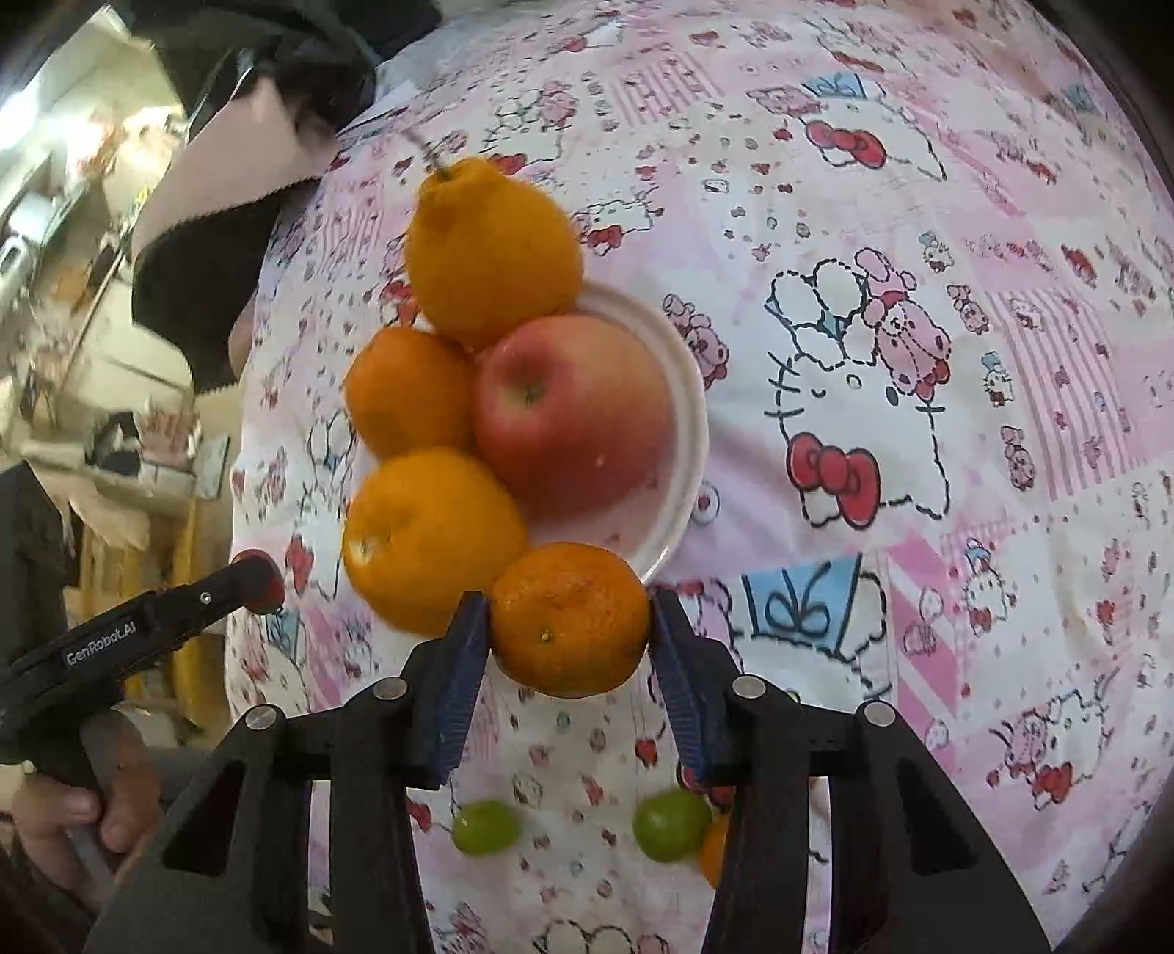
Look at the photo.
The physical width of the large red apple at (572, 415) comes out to 7.8 cm.
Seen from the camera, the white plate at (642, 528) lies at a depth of 18.7 cm.
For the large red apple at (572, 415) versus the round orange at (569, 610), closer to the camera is the round orange.
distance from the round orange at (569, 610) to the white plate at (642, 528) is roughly 7.9 cm
